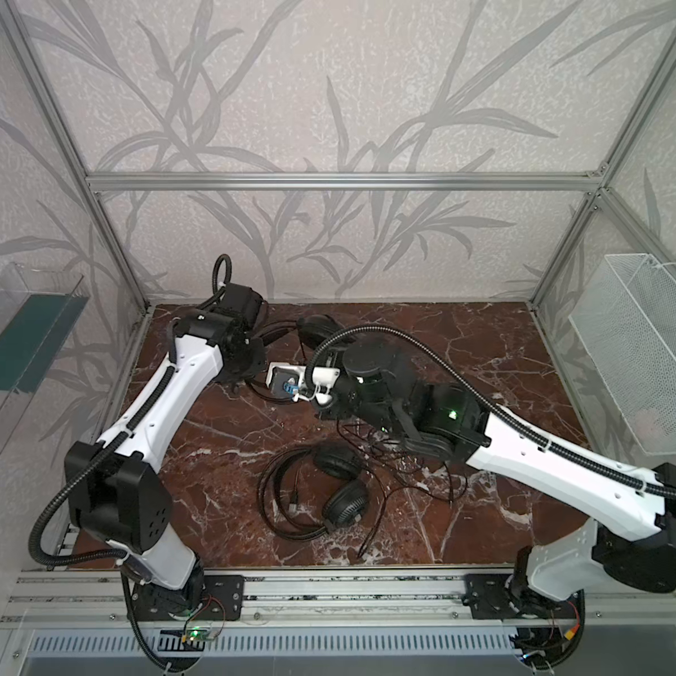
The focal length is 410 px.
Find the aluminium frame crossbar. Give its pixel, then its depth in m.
(98, 183), 0.956 m
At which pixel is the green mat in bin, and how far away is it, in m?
(32, 339), 0.665 m
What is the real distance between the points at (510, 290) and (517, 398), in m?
0.39
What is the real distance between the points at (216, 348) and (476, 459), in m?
0.35
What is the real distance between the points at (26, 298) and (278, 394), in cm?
61.0
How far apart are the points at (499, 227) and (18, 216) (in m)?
1.09
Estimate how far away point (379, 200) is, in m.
1.03
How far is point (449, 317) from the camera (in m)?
1.21
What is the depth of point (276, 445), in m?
0.95
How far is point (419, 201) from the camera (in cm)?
103.9
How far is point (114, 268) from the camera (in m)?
1.13
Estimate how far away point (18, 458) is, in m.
0.78
